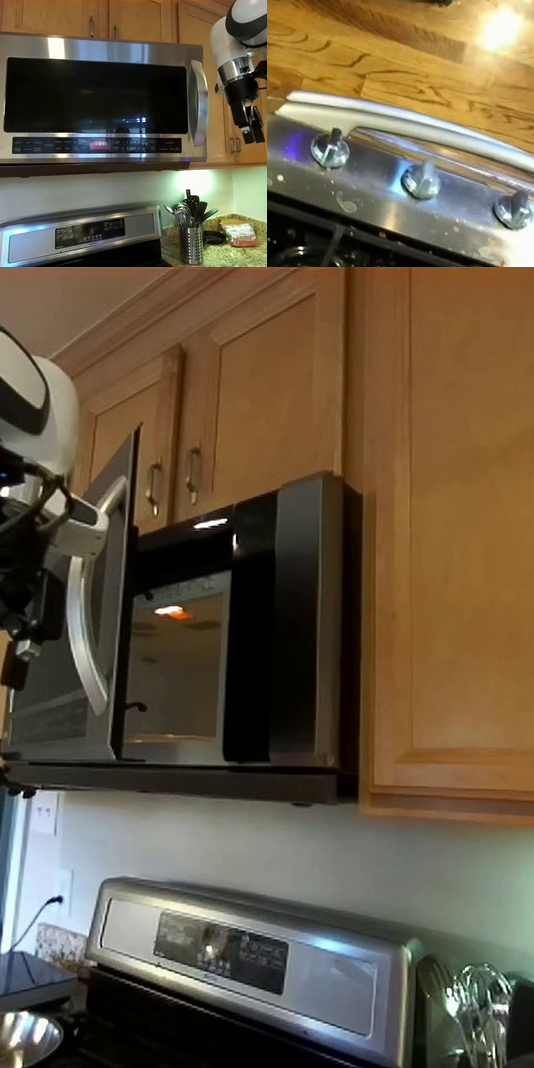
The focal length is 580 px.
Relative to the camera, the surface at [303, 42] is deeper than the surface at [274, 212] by 3.2 feet.
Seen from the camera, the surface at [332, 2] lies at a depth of 5.6 feet.
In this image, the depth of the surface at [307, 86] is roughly 5.7 feet.
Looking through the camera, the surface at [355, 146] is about 2.5 feet away.
